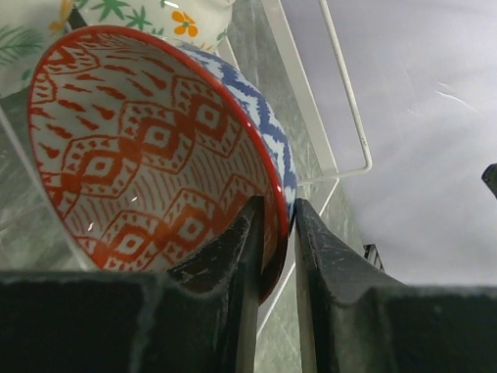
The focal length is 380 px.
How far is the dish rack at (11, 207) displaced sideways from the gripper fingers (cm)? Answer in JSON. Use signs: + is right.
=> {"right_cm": -13.9}
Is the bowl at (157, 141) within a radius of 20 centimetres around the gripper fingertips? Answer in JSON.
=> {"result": true}
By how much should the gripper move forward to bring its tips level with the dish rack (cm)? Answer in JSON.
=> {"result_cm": 2.2}
